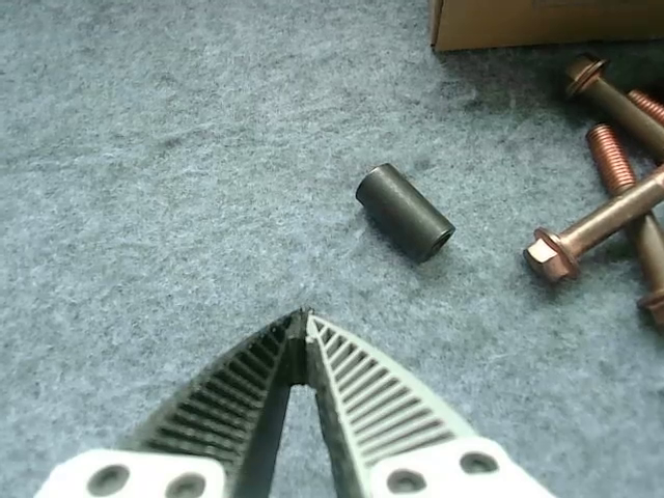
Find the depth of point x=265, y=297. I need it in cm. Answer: That's 17.0 centimetres.
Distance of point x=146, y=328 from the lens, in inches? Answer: About 6.7 inches from the camera.
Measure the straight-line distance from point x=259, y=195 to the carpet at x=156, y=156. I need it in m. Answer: The distance is about 0.049 metres.
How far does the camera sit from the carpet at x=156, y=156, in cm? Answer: Its depth is about 19.5 centimetres.
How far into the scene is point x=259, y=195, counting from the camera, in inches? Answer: 7.2 inches from the camera.
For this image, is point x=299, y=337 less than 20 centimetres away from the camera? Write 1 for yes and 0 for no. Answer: 1
